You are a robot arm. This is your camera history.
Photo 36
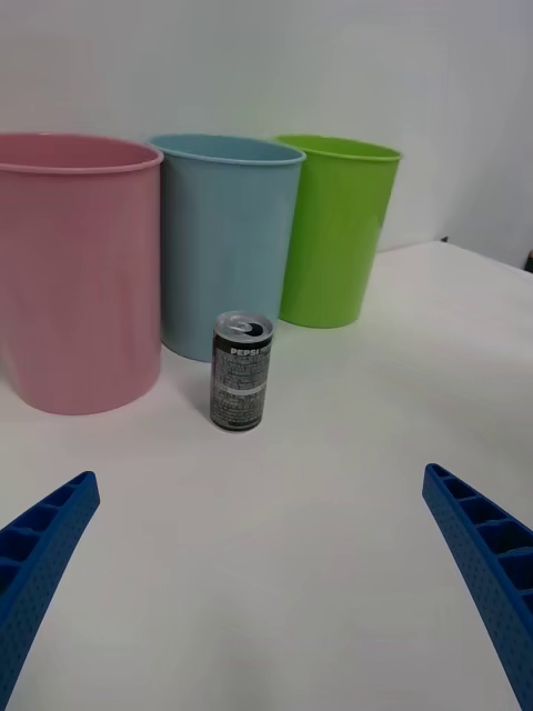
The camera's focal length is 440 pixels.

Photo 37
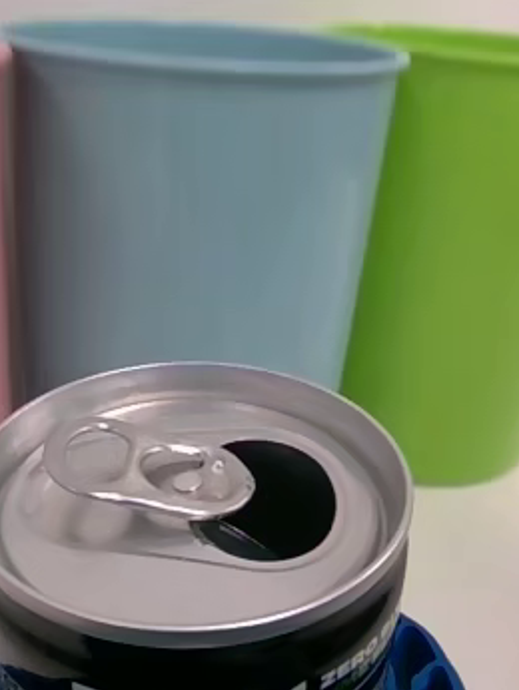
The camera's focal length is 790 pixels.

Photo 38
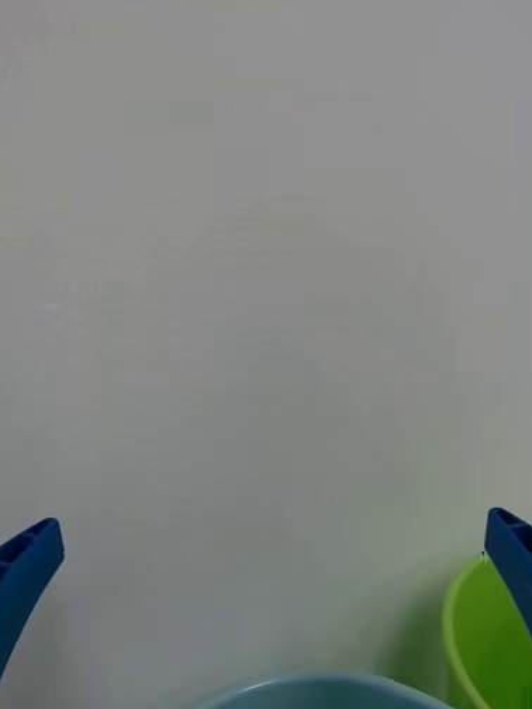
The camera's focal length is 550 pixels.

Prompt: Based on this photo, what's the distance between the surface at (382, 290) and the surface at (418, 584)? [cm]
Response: 16.1

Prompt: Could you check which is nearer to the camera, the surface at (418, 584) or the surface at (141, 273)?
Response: surface at (141, 273)

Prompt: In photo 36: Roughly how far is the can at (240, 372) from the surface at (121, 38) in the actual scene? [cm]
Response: 34.8

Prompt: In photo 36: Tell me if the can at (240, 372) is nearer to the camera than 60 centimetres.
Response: yes

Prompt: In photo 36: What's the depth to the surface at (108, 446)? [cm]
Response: 38.7

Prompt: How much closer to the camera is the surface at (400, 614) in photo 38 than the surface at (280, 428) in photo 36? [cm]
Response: 14.0

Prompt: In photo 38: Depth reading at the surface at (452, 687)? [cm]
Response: 23.2

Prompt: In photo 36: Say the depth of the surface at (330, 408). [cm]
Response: 45.6

